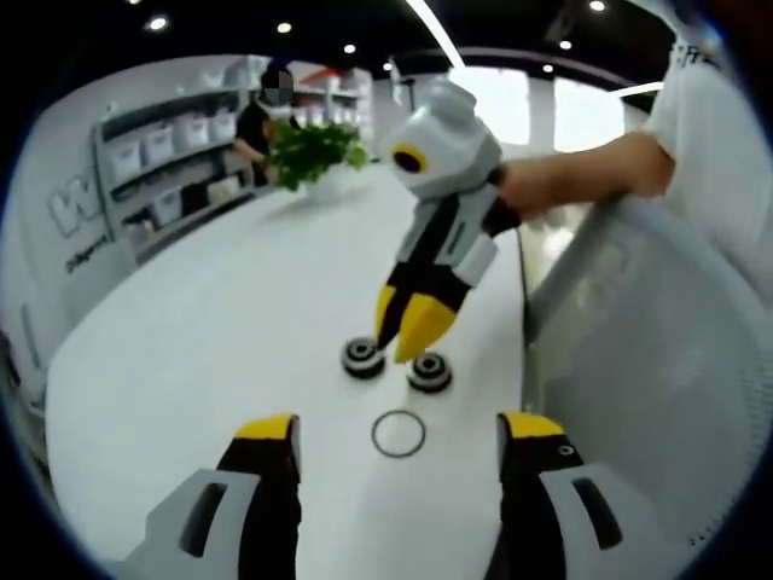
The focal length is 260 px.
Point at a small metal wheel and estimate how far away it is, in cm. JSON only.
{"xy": [364, 363], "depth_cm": 23.3}
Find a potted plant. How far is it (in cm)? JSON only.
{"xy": [309, 156], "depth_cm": 67.9}
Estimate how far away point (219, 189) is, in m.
1.842
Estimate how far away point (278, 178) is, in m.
0.744
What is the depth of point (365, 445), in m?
0.184
